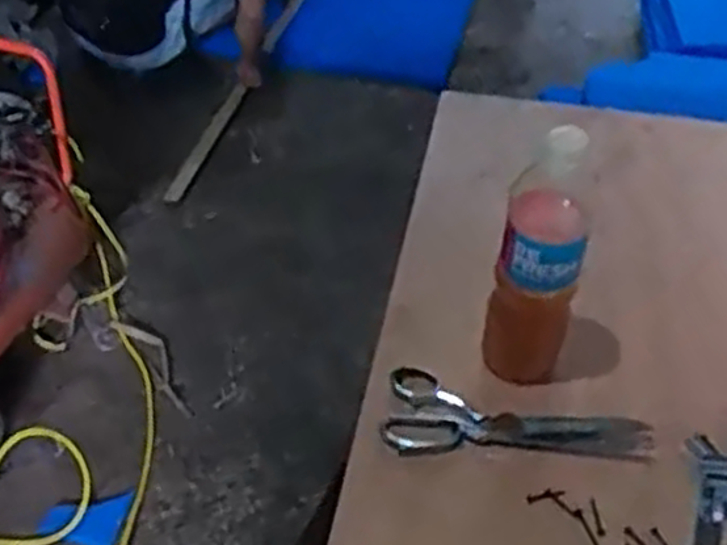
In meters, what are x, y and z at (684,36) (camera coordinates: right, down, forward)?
(0.826, -0.615, 2.489)

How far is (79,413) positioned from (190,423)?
208mm

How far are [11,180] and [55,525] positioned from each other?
614 mm

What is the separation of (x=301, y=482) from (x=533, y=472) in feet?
2.772

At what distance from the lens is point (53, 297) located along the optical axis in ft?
5.855

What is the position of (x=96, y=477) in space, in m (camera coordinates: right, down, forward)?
(-0.472, 0.363, 1.589)

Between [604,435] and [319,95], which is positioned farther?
[319,95]

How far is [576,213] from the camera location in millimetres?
831

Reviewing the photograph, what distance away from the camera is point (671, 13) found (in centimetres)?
252.4

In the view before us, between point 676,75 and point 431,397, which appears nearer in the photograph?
point 431,397

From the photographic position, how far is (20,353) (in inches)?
67.65

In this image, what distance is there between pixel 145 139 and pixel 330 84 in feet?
1.712

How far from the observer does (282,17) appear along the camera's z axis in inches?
99.80

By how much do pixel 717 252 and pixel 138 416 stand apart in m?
1.051

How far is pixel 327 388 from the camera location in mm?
1781

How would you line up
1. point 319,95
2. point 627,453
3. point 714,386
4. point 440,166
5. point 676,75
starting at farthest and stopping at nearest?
point 319,95 → point 676,75 → point 440,166 → point 714,386 → point 627,453

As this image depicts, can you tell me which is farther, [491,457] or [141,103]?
[141,103]

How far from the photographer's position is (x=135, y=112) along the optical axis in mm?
2176

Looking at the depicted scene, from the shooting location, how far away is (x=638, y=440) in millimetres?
861

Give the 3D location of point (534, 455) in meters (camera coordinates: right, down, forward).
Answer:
(0.154, 0.167, 0.866)

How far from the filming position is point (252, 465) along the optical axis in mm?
1658

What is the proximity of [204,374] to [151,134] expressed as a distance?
0.675 metres

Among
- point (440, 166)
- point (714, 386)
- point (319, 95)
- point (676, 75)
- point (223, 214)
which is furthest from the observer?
point (319, 95)
